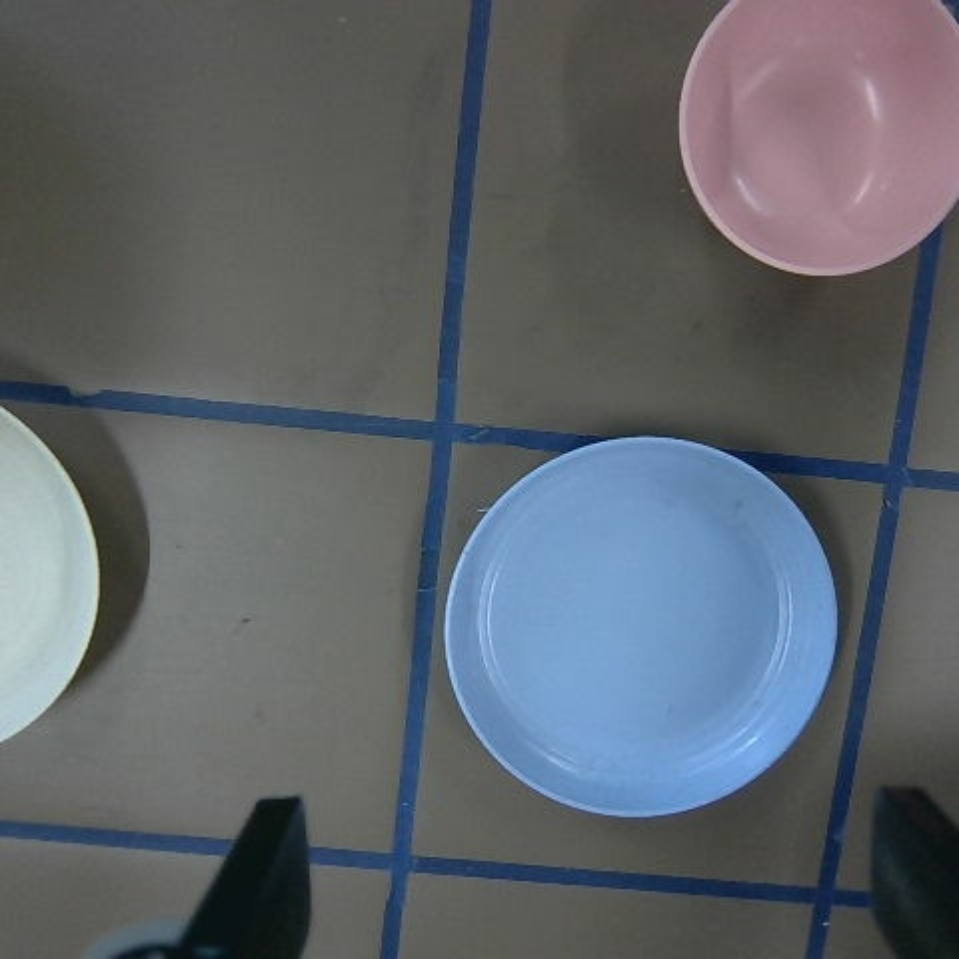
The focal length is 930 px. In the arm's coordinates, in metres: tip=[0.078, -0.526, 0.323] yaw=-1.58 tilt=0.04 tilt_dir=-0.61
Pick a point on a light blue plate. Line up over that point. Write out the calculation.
Light blue plate: pixel (642, 608)
Spot straight below the gripper: (526, 544)
Offset right in the picture ≈ 0.060 m
Offset up in the picture ≈ -0.037 m
Picture right, in the arm's axes = (cos(yaw), sin(yaw)) = (cos(-1.58), sin(-1.58)) = (-0.009, -1.000)
Picture up, in the arm's axes = (-sin(yaw), cos(yaw)) = (1.000, -0.009)
Move = offset right × picture right + offset up × picture up = 0.060 × (-0.009, -1.000) + (-0.037) × (1.000, -0.009) = (-0.038, -0.060) m
Goal = tip + move = (0.078, -0.526) + (-0.038, -0.060) = (0.040, -0.586) m
Length of the move = √((-0.038)² + (-0.060)²) = 0.071 m
Already lined up (within 0.02 m)? 0.071 ≥ 0.02, so no
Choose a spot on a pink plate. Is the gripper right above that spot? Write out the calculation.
Pink plate: pixel (828, 110)
Spot straight below the gripper: (526, 544)
Offset right in the picture ≈ 0.153 m
Offset up in the picture ≈ 0.211 m
Picture right, in the arm's axes = (cos(yaw), sin(yaw)) = (cos(-1.58), sin(-1.58)) = (-0.009, -1.000)
Picture up, in the arm's axes = (-sin(yaw), cos(yaw)) = (1.000, -0.009)
Move = offset right × picture right + offset up × picture up = 0.153 × (-0.009, -1.000) + 0.211 × (1.000, -0.009) = (0.210, -0.155) m
Goal = tip + move = (0.078, -0.526) + (0.210, -0.155) = (0.288, -0.681) m
Length of the move = √(0.210² + (-0.155)²) = 0.261 m
Lined up (within 0.02 m)? 0.261 ≥ 0.02, so no
